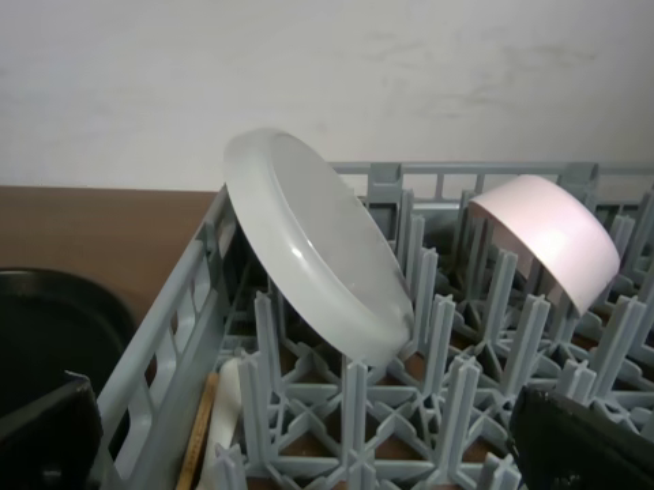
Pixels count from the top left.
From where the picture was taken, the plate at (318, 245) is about 249 millimeters away.
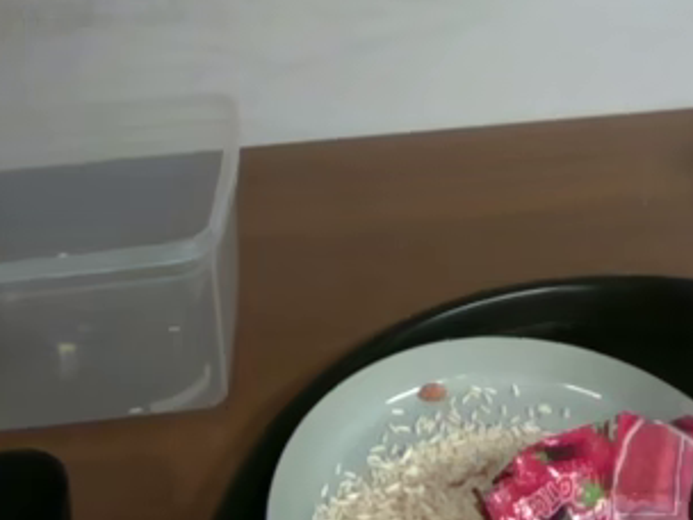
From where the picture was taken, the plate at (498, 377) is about 350 millimeters away.
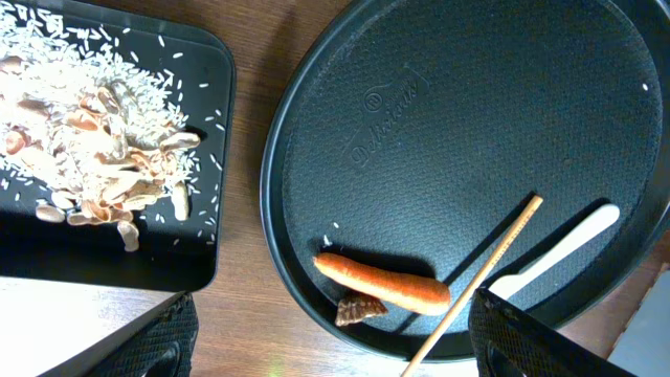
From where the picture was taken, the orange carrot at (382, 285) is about 297 millimeters away.
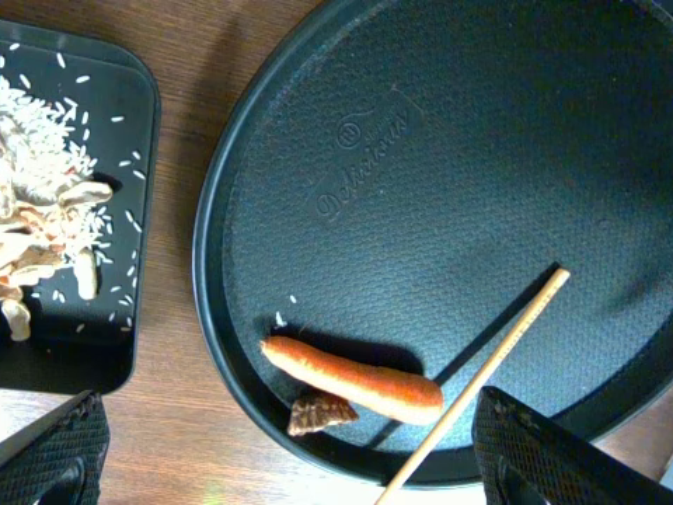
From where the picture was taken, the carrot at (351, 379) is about 298 millimeters away.
